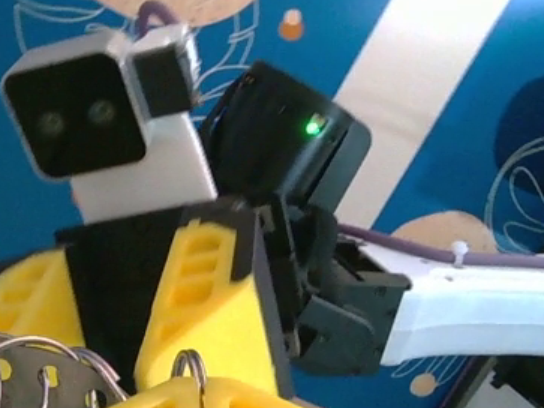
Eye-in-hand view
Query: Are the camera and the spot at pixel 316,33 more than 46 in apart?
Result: no
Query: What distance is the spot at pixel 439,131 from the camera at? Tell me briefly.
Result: About 28.9 in.
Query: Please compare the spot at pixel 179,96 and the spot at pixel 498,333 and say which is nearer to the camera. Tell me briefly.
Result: Closer: the spot at pixel 179,96
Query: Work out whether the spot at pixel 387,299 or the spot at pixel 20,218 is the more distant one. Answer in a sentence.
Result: The spot at pixel 20,218 is the more distant one.
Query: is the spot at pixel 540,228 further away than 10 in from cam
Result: yes
